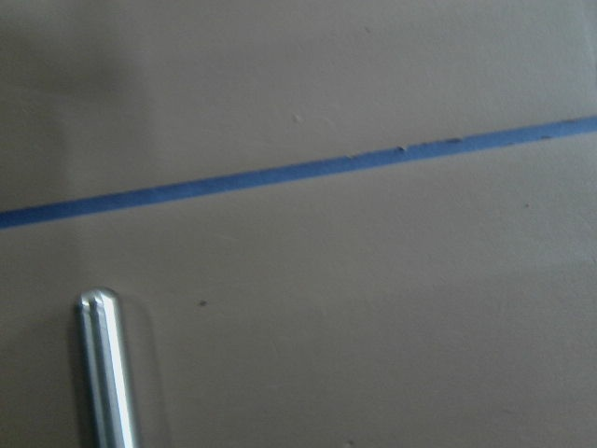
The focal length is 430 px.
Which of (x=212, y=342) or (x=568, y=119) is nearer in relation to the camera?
(x=212, y=342)

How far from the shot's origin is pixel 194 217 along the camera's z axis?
252mm

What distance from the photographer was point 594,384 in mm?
253

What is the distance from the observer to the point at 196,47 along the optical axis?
261mm

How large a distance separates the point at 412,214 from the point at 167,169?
14.7cm

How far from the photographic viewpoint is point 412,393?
248mm

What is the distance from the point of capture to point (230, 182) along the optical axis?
0.255 metres

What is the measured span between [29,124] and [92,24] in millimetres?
71

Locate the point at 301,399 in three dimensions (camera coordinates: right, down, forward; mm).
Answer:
(2, 98, 246)

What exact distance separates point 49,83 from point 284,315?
7.67 inches

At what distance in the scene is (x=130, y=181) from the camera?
253mm

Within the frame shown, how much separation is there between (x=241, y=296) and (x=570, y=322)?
0.638 feet

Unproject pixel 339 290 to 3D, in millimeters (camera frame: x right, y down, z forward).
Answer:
(23, 37, 252)

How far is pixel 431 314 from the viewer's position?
0.253 metres

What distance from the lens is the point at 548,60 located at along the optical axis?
0.884ft

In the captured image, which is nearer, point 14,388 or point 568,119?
point 14,388

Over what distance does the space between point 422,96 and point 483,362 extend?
0.162m

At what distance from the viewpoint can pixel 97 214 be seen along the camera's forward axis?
250 mm

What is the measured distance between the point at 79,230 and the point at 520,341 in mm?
263

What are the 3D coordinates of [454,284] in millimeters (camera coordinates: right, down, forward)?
(91, 34, 255)
